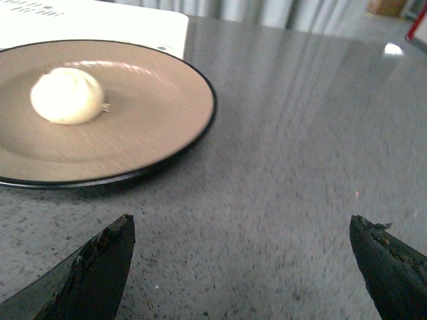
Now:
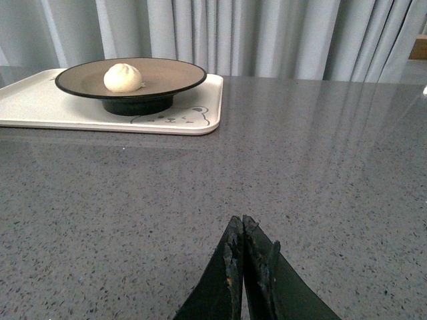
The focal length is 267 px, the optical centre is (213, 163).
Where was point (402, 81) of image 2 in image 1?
[356, 35]
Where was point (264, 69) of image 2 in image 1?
[230, 12]
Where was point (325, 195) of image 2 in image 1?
[271, 131]
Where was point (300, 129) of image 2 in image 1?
[258, 75]
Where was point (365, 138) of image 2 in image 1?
[313, 86]
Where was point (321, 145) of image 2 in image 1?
[274, 90]
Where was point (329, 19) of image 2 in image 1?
out of view
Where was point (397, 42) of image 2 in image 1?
out of view
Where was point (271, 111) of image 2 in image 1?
[233, 55]
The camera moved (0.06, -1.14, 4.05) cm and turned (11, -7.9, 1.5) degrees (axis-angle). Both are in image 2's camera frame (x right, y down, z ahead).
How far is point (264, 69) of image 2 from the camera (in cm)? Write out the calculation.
Same point in image 1: (230, 12)
Lens distortion: small
Corrected for the turn = (230, 12) rotated by (-11, 7.9, -1.5) degrees = (262, 71)
Shift in x = 262 - 264 = -2 px, too small to triangulate
Depth by eye ~ 62.4 cm
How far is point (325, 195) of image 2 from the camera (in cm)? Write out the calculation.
Same point in image 1: (271, 131)
Lens distortion: small
Corrected for the turn = (271, 131) rotated by (-11, 7.9, -1.5) degrees = (310, 180)
Shift in x = 310 - 325 = -15 px
Pixels from centre = 310 - 213 = 97 px
Depth = (focal length * move right - pixels from centre * move ahead) / shift = (267 * 0.06 - 97 * 4.05) / (-15) = (16.02 - 392.85) / (-15) = -376.83 / (-15) = 25.1 cm
